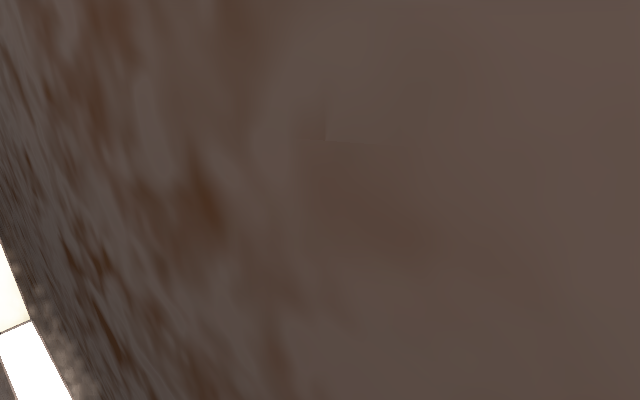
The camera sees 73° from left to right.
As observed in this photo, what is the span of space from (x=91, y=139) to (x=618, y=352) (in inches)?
9.54

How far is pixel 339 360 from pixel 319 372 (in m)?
0.01

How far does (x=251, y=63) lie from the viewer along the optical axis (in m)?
0.11

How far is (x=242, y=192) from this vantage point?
13.3 cm

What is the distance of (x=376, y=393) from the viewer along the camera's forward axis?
0.12m

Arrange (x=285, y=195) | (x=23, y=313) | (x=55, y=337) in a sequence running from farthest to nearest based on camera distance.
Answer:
1. (x=23, y=313)
2. (x=55, y=337)
3. (x=285, y=195)

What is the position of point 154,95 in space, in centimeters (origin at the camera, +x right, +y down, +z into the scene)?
(-6.0, -3.8, 15.6)

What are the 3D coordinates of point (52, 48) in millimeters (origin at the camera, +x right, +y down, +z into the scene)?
(-142, -80, 229)

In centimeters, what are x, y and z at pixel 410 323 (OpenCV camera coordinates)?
(2.0, 2.8, 9.7)

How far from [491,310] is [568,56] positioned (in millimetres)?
46

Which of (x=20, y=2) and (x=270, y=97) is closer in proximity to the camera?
(x=270, y=97)

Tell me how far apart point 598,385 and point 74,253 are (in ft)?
1.34

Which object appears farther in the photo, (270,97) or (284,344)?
(284,344)

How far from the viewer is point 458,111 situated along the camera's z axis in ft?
0.24

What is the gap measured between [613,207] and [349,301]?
0.217ft

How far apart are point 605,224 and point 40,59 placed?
0.29 m

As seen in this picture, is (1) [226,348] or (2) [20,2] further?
(2) [20,2]

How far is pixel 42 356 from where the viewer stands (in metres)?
1.11

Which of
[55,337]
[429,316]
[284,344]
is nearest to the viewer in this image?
[429,316]

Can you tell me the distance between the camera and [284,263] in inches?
5.07

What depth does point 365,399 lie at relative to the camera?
0.396 feet

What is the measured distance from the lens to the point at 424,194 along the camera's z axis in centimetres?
8.3

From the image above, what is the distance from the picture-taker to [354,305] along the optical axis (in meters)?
0.11
